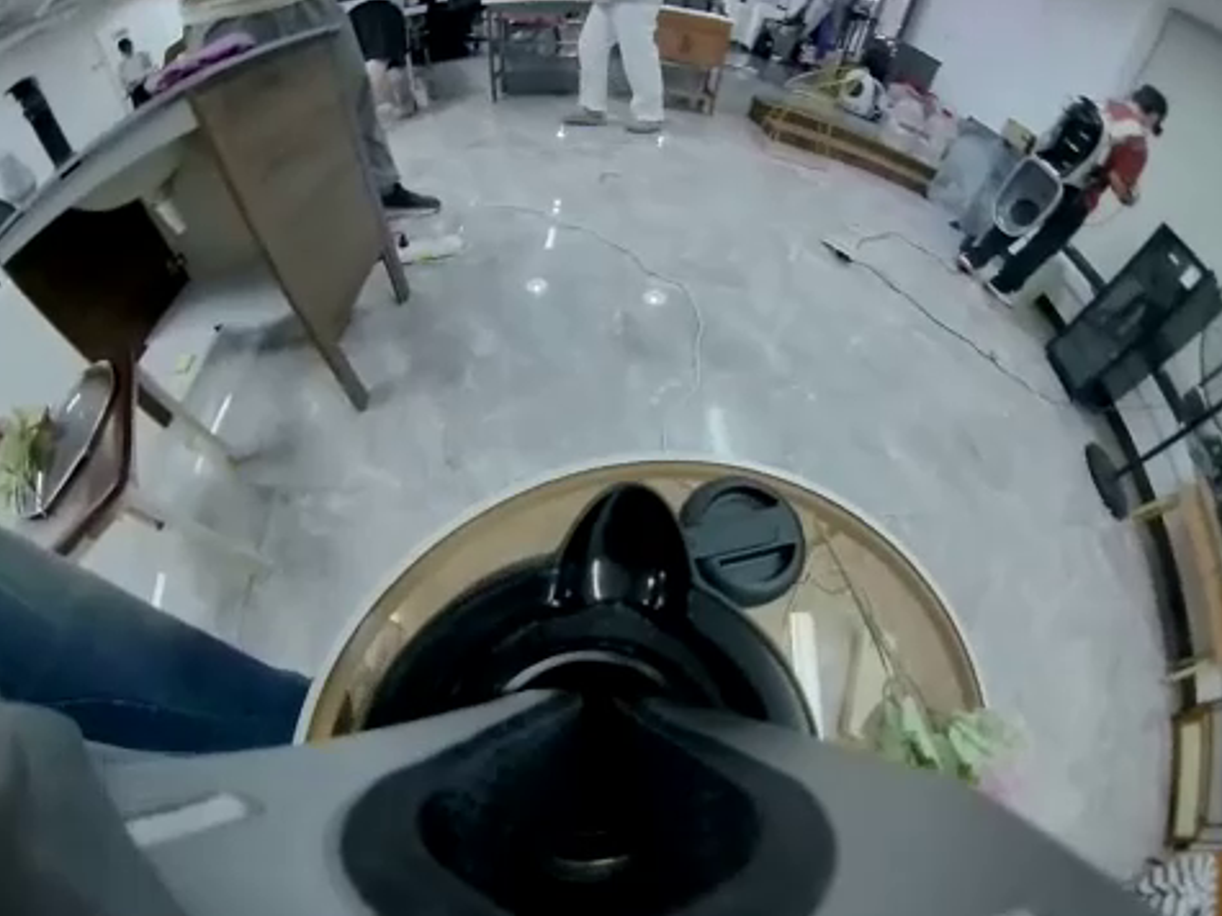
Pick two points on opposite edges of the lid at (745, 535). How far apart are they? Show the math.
True size ≈ 8.6 cm
Edge pixels: (726, 479), (768, 603)
Size in the image = sqrt((768 - 726)^2 + (603 - 479)^2) = 131 px
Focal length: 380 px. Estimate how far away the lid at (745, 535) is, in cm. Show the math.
Distance from the camera = focal length * true size / size in the image = 380 * 8.6 / 131 = 24.9 cm
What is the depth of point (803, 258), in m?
1.303
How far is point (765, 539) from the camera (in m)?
0.238
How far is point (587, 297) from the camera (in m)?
1.084
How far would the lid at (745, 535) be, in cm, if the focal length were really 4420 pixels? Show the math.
Distance from the camera = focal length * true size / size in the image = 4420 * 8.6 / 131 = 290.2 cm
